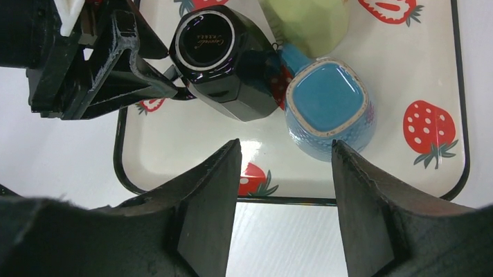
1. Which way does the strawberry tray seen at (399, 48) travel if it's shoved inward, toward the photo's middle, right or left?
Left
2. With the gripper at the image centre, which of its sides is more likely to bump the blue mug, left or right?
Right
